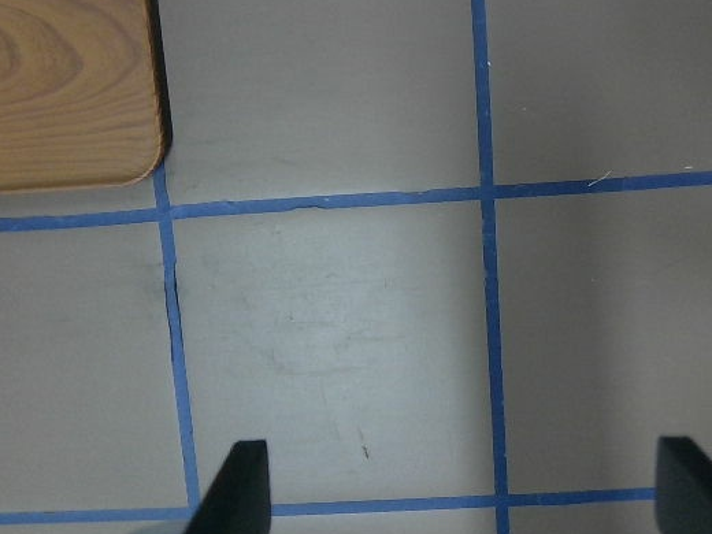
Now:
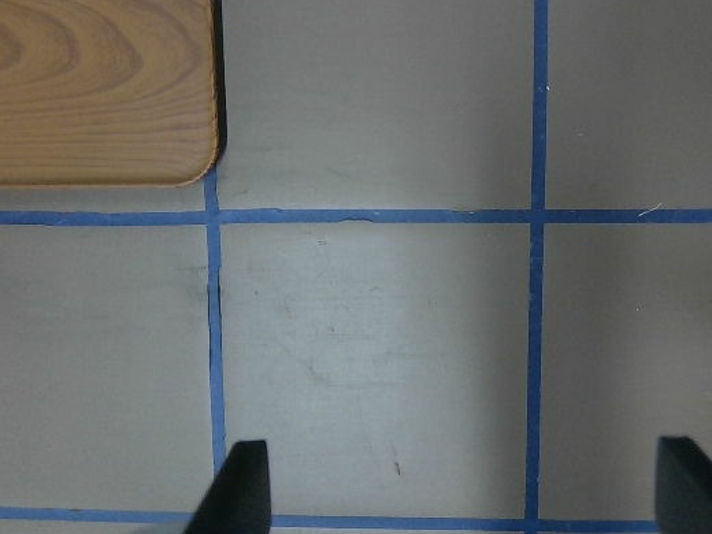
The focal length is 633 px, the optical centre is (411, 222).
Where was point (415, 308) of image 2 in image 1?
[372, 292]
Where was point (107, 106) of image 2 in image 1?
[51, 109]
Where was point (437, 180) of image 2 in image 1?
[385, 162]
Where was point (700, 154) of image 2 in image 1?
[645, 120]
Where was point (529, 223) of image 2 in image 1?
[479, 200]
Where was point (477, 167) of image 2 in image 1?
[423, 147]
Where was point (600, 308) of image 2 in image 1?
[555, 281]
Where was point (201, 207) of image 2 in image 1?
[153, 204]
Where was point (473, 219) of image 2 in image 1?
[423, 200]
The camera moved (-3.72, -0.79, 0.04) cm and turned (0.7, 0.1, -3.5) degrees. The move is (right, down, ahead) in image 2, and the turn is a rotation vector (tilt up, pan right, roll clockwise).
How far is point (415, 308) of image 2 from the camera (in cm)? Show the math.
In image 1: (372, 292)
Lens distortion: small
With the camera's turn undone = (372, 292) rotated by (-0.7, -0.1, 3.5) degrees = (366, 297)
Shift in x = 366 - 415 = -49 px
Pixels from centre = 366 - 411 = -45 px
Depth = (focal length · move right - pixels from centre · move ahead) / shift = (633 · (-3.72) - (-45) · 0.04) / (-49) = (-2354.76 - (-1.8)) / (-49) = -2352.96 / (-49) = 48.0 cm
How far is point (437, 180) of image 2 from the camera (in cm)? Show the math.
In image 1: (385, 162)
Lens distortion: small
With the camera's turn undone = (385, 162) rotated by (-0.7, -0.1, 3.5) degrees = (387, 168)
Shift in x = 387 - 437 = -50 px
Pixels from centre = 387 - 411 = -24 px
Depth = (focal length · move right - pixels from centre · move ahead) / shift = (633 · (-3.72) - (-24) · 0.04) / (-50) = (-2354.76 - (-0.96)) / (-50) = -2353.8 / (-50) = 47.1 cm
